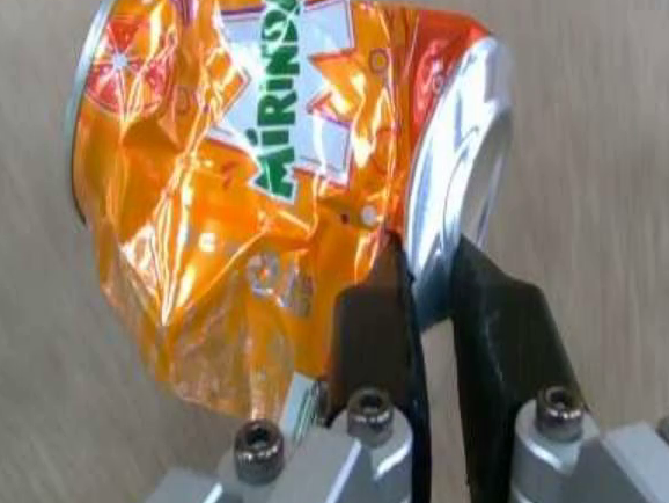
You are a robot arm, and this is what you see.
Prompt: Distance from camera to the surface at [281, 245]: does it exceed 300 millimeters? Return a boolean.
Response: False

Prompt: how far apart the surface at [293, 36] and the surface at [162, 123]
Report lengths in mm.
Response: About 38 millimeters

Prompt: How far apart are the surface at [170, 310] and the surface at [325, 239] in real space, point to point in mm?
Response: About 41 millimeters

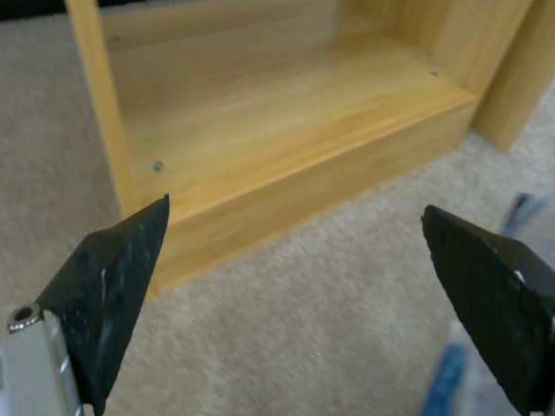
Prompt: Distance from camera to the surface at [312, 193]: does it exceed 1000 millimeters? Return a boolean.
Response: False

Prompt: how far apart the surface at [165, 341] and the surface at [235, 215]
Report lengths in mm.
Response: About 140 millimeters

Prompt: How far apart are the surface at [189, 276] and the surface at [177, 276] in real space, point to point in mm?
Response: About 18 millimeters

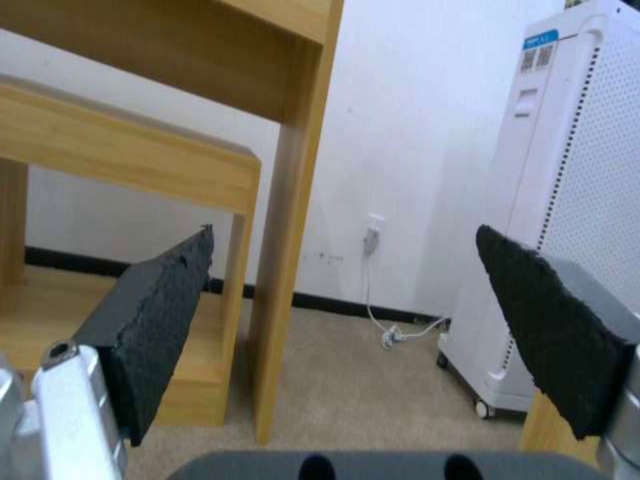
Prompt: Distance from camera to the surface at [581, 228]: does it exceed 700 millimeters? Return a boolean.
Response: True

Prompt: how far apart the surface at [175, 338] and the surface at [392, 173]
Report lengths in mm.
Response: About 1498 millimeters

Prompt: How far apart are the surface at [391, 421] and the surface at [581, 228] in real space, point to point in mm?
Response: About 781 millimeters

